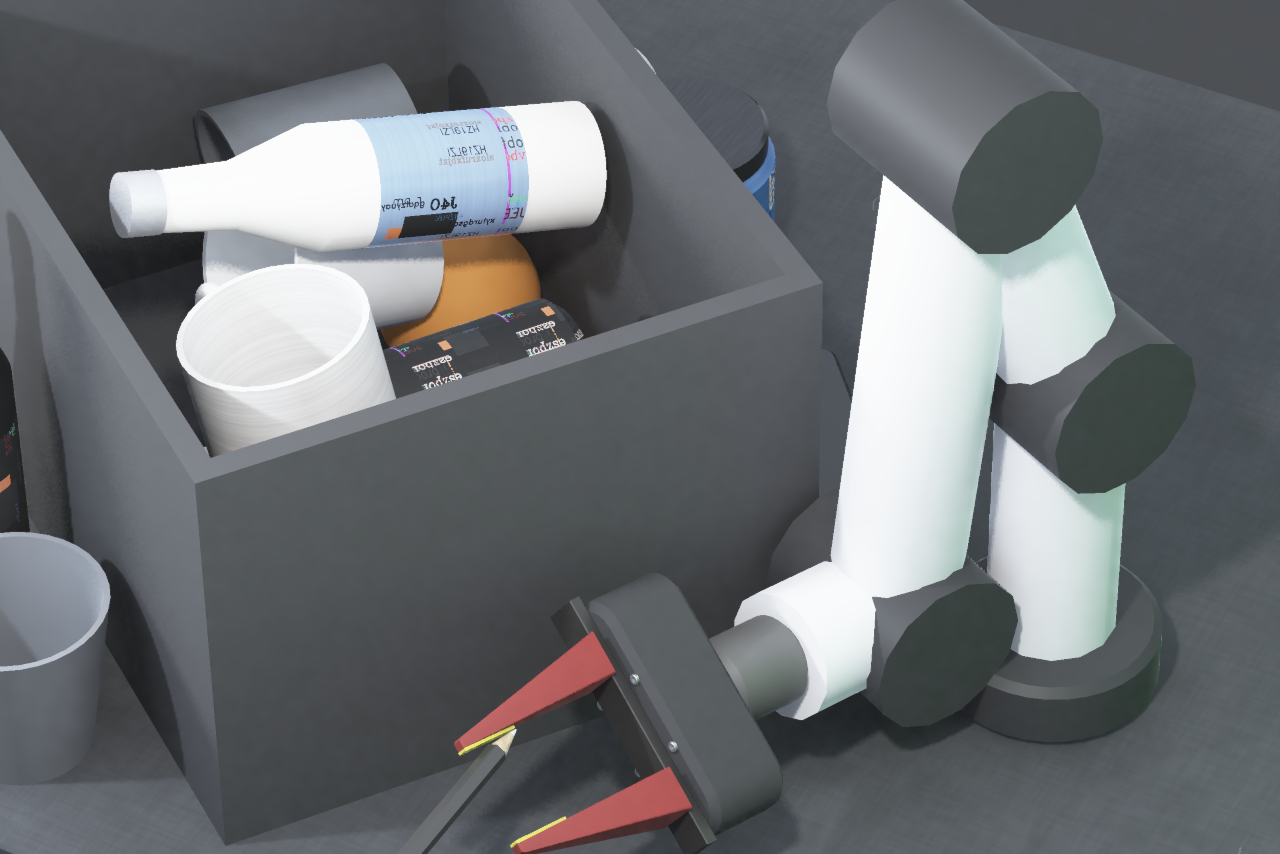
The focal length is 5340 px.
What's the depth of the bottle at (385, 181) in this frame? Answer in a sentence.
The camera is 2.46 m from the bottle at (385, 181).

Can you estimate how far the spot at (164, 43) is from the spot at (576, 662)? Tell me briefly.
Roughly 0.46 m.

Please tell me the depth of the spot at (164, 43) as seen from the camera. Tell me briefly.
Maybe 2.63 m.

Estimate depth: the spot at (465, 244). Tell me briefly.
2.60 m.

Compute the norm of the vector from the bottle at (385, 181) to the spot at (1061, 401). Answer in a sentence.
That's roughly 0.35 m.

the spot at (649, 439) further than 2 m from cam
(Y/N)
Y.

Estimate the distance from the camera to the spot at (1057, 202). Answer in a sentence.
The spot at (1057, 202) sits about 2.23 m away.

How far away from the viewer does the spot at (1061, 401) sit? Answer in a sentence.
It's roughly 2.32 m from the lens.

